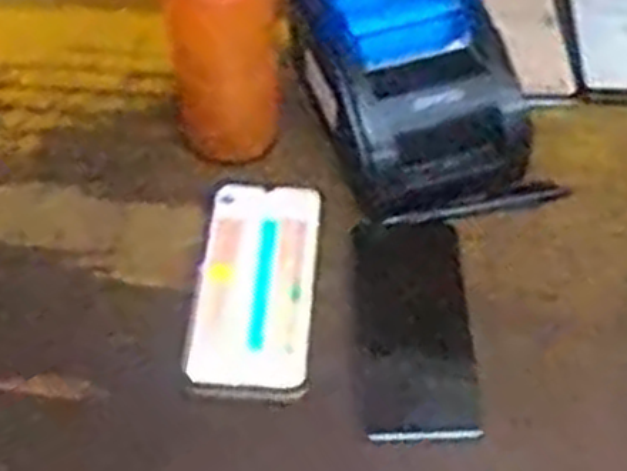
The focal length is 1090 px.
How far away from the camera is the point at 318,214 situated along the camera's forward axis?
30.01 inches

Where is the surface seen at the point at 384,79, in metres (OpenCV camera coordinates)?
(0.049, -0.109, 0.758)

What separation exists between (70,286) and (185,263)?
0.08 meters

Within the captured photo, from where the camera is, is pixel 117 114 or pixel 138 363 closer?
pixel 138 363

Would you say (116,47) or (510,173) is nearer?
(510,173)

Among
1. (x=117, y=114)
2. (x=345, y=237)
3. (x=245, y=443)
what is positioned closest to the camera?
(x=245, y=443)

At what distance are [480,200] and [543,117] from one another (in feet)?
0.32

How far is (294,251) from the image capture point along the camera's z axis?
740 mm

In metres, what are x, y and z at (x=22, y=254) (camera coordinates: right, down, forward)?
(-0.201, 0.013, 0.762)

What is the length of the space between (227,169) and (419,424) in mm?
238

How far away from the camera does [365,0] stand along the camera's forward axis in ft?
2.56

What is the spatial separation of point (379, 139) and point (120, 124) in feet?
0.69

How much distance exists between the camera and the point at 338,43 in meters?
0.77

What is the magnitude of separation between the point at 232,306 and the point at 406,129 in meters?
0.17

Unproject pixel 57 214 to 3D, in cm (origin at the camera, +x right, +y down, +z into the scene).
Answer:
(-18.2, -1.5, 78.5)

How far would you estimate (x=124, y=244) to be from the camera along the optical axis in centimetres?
76.3

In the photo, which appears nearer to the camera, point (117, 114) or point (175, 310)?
point (175, 310)

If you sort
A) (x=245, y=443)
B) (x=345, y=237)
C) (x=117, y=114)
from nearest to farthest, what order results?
1. (x=245, y=443)
2. (x=345, y=237)
3. (x=117, y=114)

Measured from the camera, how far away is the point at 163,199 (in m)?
0.79

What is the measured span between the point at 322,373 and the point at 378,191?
13.8 cm

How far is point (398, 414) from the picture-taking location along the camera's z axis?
67.1cm

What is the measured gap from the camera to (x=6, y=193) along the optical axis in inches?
31.42

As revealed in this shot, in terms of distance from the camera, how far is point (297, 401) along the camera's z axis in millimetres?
678
